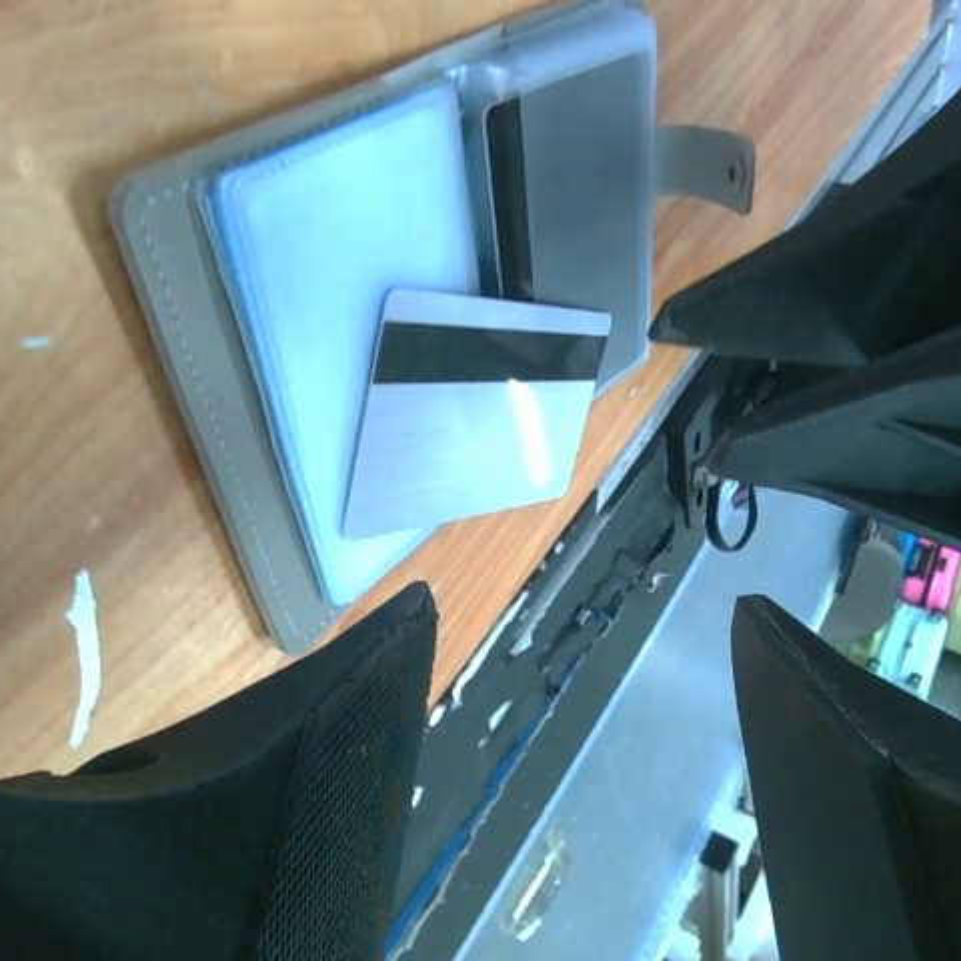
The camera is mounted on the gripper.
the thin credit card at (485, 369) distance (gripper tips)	0.073 metres
